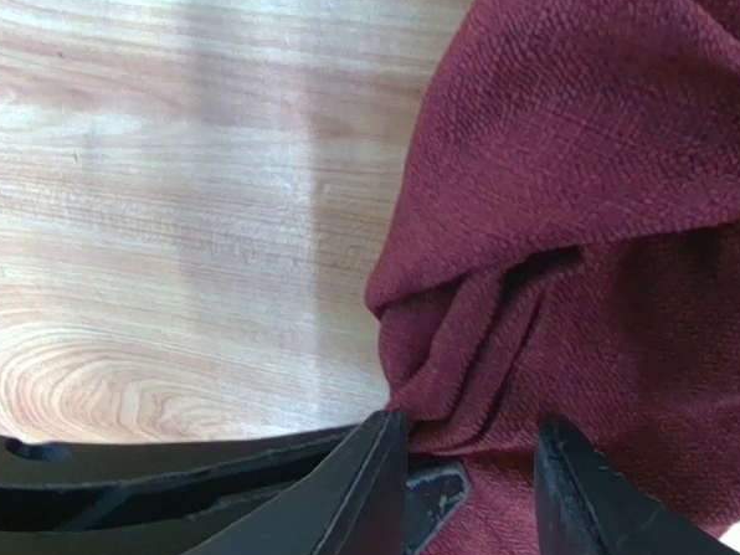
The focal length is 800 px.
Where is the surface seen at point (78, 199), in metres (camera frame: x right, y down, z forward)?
(-0.067, -0.018, 0.197)

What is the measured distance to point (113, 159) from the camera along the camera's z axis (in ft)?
0.614

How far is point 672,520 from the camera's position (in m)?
0.087

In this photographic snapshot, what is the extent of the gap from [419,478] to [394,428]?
0.028m

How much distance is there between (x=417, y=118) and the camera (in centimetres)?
14.7

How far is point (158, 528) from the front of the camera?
0.125m

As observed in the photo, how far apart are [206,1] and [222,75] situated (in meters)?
0.014

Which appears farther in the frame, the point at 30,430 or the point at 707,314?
the point at 30,430

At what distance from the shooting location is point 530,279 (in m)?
0.141

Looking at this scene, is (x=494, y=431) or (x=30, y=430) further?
(x=30, y=430)

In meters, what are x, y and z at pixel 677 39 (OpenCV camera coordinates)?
(0.046, -0.035, 0.117)

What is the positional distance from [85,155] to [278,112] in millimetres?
53

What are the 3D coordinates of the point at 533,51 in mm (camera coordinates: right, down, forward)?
(26, -36, 127)

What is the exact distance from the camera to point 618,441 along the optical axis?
0.473ft

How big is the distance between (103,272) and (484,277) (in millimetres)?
105

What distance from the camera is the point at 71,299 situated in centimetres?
21.4

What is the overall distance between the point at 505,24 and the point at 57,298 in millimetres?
141

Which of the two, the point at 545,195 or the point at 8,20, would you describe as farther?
the point at 8,20

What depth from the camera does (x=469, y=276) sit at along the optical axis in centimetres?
14.5

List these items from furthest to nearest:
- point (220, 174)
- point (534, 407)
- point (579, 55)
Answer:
point (220, 174)
point (534, 407)
point (579, 55)

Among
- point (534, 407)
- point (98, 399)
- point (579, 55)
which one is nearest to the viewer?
point (579, 55)

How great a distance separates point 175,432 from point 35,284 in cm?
5.2

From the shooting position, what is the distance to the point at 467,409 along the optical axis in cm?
15.2
